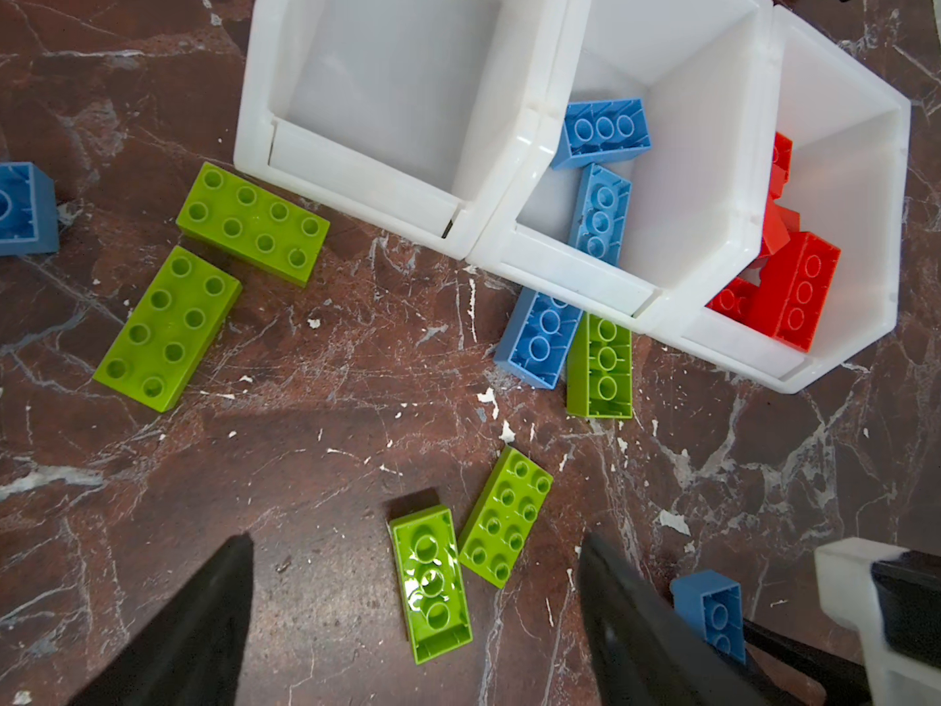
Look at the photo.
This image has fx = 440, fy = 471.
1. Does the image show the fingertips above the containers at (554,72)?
No.
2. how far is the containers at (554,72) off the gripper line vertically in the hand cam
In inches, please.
3.4 inches up.
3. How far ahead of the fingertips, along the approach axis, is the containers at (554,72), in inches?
6.3 inches.
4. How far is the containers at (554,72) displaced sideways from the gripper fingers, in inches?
2.6 inches right.
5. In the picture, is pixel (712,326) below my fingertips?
No.
